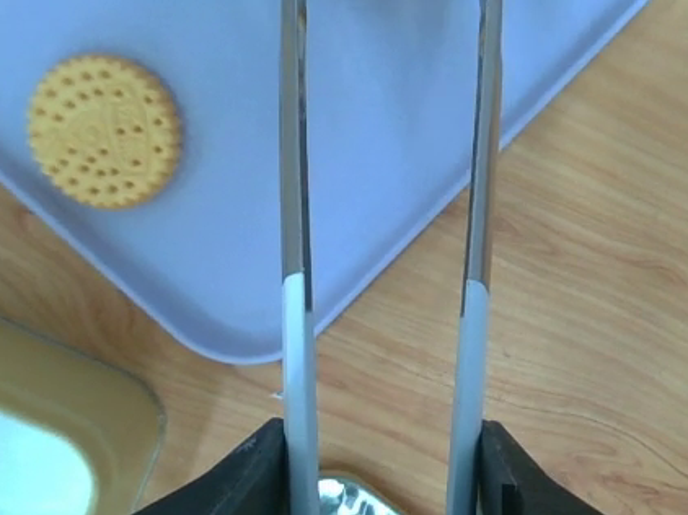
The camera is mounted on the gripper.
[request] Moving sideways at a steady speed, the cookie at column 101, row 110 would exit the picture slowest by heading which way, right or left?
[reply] right
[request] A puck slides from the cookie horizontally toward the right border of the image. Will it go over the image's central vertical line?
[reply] yes
